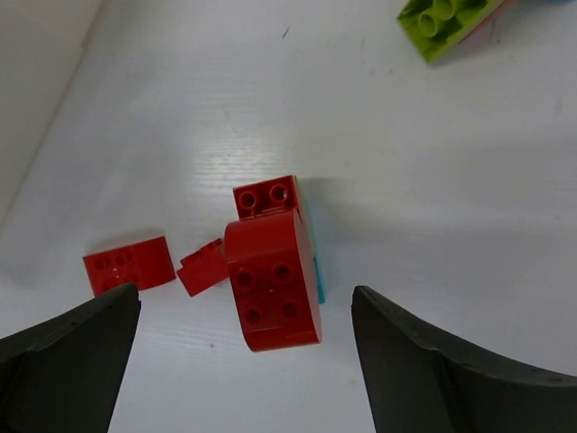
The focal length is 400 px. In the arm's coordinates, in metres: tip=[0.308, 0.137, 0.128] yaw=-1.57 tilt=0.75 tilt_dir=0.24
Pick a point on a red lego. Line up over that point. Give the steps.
Red lego: pixel (267, 249)
Spot straight below the gripper: (255, 280)
Gap right in the picture ≈ 0.004 m
Gap up in the picture ≈ 0.013 m
Picture right, in the arm's axes = (cos(yaw), sin(yaw)) = (cos(-1.57), sin(-1.57)) = (0.001, -1.000)
Picture up, in the arm's axes = (-sin(yaw), cos(yaw)) = (1.000, 0.001)
Move = gap right * picture right + gap up * picture up = 0.004 * (0.001, -1.000) + 0.013 * (1.000, 0.001) = (0.013, -0.004) m
Goal = tip + move = (0.308, 0.137) + (0.013, -0.004) = (0.321, 0.133) m
Distance to move = sqrt(0.013^2 + (-0.004)^2) = 0.014 m
Lined up before moving (within 0.02 m)? 0.014 < 0.02, so yes
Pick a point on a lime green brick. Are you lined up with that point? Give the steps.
Lime green brick: pixel (437, 25)
Spot straight below the gripper: (255, 280)
Gap right in the picture ≈ 0.077 m
Gap up in the picture ≈ 0.119 m
Picture right, in the arm's axes = (cos(yaw), sin(yaw)) = (cos(-1.57), sin(-1.57)) = (0.001, -1.000)
Picture up, in the arm's axes = (-sin(yaw), cos(yaw)) = (1.000, 0.001)
Move = gap right * picture right + gap up * picture up = 0.077 * (0.001, -1.000) + 0.119 * (1.000, 0.001) = (0.119, -0.077) m
Goal = tip + move = (0.308, 0.137) + (0.119, -0.077) = (0.427, 0.060) m
Distance to move = sqrt(0.119^2 + (-0.077)^2) = 0.142 m
Lined up (within 0.02 m)? 0.142 >= 0.02, so no
